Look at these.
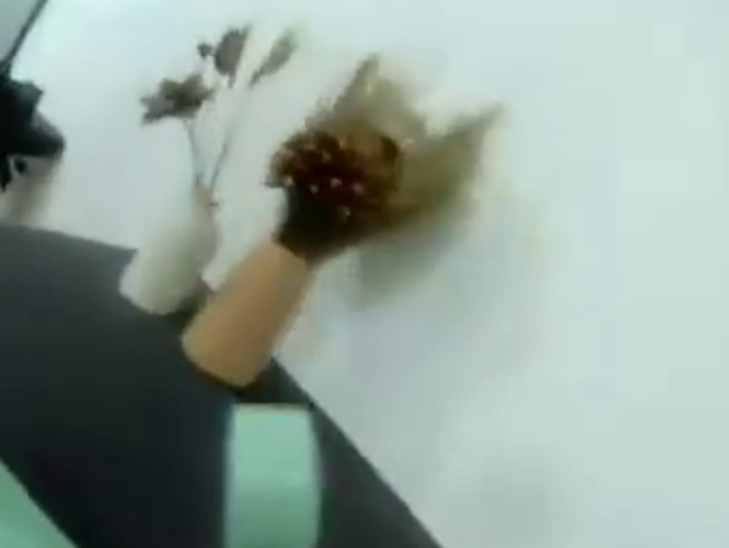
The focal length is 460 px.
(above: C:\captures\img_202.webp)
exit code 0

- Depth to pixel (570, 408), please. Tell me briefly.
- Seen from the camera, pixel (570, 408) lies at a depth of 15.3 inches.
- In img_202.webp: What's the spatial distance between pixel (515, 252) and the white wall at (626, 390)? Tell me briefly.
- Pixel (515, 252) and the white wall at (626, 390) are 6.8 inches apart.
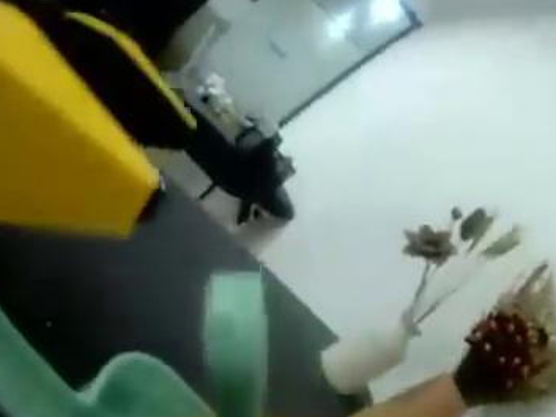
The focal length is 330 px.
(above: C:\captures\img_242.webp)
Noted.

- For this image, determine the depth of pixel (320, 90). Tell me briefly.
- The z-distance from the camera to pixel (320, 90) is 88.3 inches.
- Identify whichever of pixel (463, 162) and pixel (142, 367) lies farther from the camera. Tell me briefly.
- In this photo, of pixel (463, 162) and pixel (142, 367), the more distant one is pixel (463, 162).
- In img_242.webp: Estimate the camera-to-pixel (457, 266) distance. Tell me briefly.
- Pixel (457, 266) appears at a camera distance of 14.9 inches.
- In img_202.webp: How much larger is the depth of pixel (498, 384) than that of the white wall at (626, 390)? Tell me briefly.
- Along the optical axis, pixel (498, 384) is offset behind the white wall at (626, 390) by 2.3 inches.
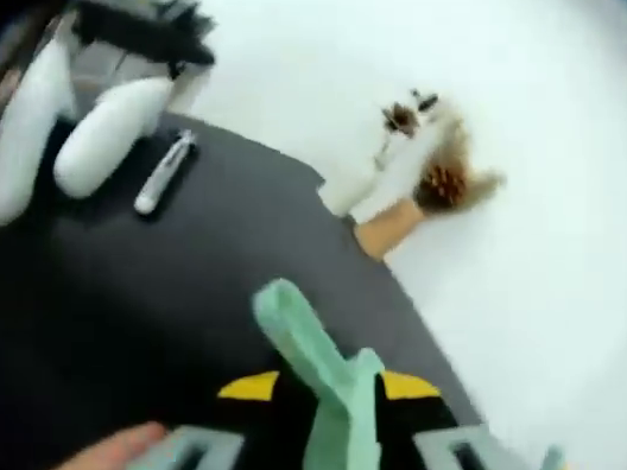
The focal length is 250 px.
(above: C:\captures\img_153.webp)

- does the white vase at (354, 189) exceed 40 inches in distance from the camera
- No
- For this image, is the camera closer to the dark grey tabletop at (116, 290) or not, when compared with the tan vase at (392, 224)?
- Yes
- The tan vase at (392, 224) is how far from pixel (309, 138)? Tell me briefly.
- A string stretched from pixel (309, 138) to the tan vase at (392, 224) would measure 14.7 inches.
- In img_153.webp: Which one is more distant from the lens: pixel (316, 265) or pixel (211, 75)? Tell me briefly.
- Seen from the camera, of pixel (316, 265) and pixel (211, 75) the further one is pixel (211, 75).
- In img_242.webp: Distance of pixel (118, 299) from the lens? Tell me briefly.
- Pixel (118, 299) lies at roughly 7.5 inches from the camera.
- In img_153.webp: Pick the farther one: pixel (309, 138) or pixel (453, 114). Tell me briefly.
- Of pixel (309, 138) and pixel (453, 114), the one farther from the camera is pixel (309, 138).
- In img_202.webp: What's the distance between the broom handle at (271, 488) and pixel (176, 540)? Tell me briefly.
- The 3D distance between the broom handle at (271, 488) and pixel (176, 540) comes to 8.6 inches.
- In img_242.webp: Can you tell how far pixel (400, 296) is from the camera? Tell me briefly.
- From the lens, pixel (400, 296) is about 25.2 inches away.
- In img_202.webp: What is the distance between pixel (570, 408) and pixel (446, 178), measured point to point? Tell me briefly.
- The distance from pixel (570, 408) to pixel (446, 178) is 9.4 inches.
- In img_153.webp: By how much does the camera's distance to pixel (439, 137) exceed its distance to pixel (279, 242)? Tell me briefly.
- Pixel (439, 137) sits deeper in the scene than pixel (279, 242), by 9.7 inches.
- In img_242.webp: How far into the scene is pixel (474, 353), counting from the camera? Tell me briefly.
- Pixel (474, 353) has a depth from the camera of 12.0 inches.
